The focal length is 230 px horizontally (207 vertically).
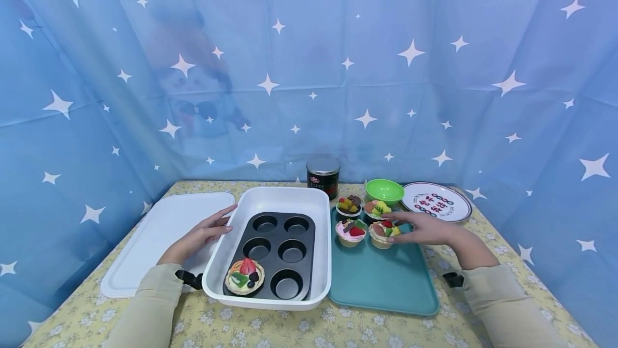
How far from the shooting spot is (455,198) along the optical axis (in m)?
0.71

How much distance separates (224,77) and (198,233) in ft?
1.56

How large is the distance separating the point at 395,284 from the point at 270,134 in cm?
56.3

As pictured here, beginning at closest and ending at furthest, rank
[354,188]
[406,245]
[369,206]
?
[406,245] → [369,206] → [354,188]

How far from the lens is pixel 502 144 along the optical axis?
0.61 meters

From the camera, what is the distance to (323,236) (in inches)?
23.15

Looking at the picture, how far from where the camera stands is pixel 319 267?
1.722 ft

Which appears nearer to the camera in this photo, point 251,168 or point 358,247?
point 358,247

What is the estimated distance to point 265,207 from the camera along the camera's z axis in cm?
64.7

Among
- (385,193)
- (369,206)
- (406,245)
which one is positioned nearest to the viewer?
(406,245)

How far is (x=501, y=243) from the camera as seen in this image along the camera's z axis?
572 millimetres

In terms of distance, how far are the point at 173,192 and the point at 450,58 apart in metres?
0.91

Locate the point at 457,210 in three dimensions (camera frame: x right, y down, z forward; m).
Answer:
(0.454, 0.118, 0.667)

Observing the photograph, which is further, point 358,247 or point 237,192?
point 237,192

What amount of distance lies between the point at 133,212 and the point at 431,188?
3.045ft

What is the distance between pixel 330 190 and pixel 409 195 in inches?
10.18

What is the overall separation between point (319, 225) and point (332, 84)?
16.91 inches

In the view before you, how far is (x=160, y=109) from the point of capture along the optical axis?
2.190 ft

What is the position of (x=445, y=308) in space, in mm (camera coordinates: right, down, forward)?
(276, 289, 440)

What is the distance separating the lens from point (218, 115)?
0.71 m

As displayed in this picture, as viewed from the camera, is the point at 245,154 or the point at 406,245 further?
the point at 245,154

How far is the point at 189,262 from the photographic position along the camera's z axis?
51.6 cm

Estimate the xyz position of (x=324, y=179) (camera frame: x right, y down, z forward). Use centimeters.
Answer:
(6.7, 1.9, 68.3)
